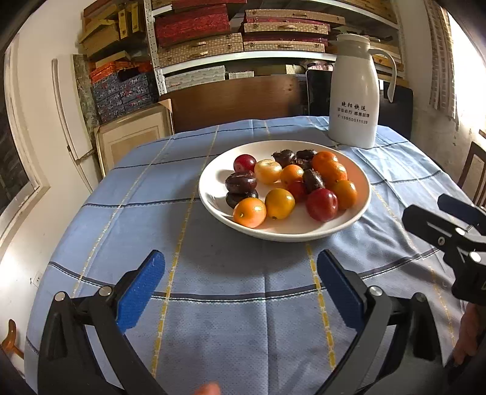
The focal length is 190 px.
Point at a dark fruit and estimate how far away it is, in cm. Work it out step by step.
Position in the image: (243, 181)
Edges: (225, 184), (256, 181)
Apparent size = sqrt((256 - 225)^2 + (184 - 181)^2) = 31 px
True size ≈ 3.9 cm
Distance from the camera = focal length * true size / apparent size = 190 * 3.9 / 31 = 23.9 cm
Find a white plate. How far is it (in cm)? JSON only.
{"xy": [297, 227], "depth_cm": 21.5}
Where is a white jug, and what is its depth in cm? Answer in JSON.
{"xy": [355, 88], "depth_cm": 31.5}
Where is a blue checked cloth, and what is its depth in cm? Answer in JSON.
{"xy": [243, 317], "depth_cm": 14.9}
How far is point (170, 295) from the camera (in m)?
0.17
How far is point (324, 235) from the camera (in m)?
0.17
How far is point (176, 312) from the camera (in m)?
0.16
